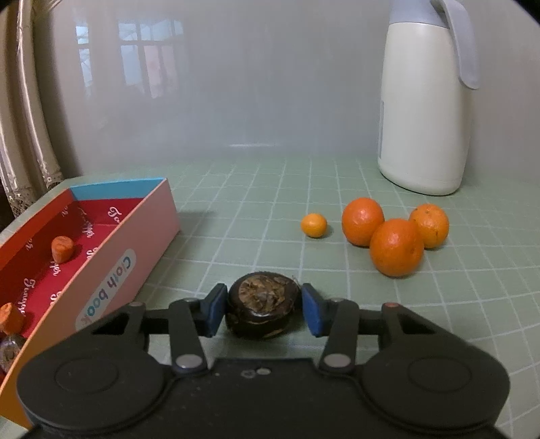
teleop here, will the dark wrinkled fruit at x=263, y=299 fit between the pads at 0.06 meters open? Return a boolean. -> true
Depth estimate for the dark wrinkled fruit at x=263, y=299, please. -> 0.119 meters.
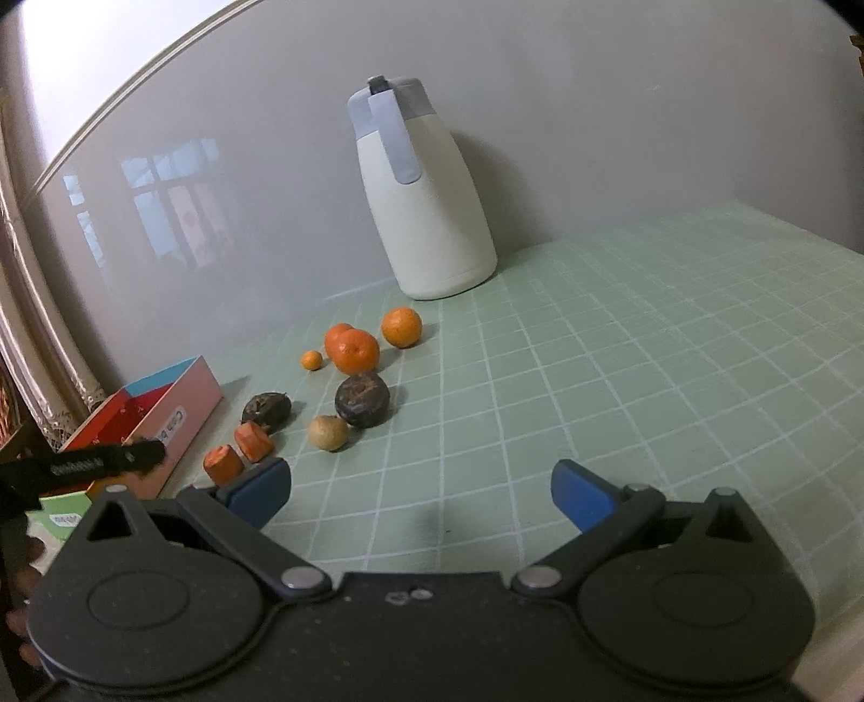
teleop here, will the dark fruit at x=361, y=400 fit between the pads at 0.08 meters open? Return a boolean. -> true
Depth estimate for the colourful cardboard box, please. -> 0.337 meters.
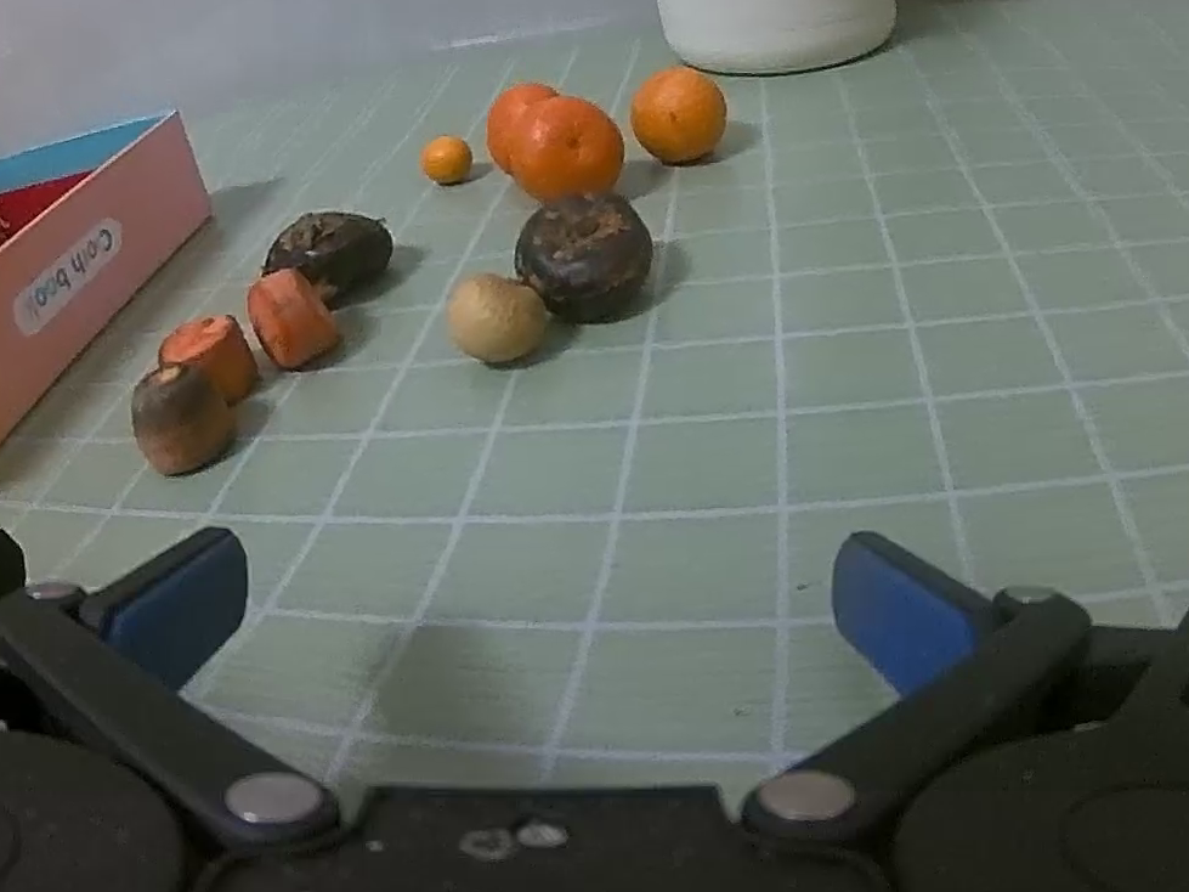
Depth estimate for the green grid cloth, please. -> 0.206 meters.
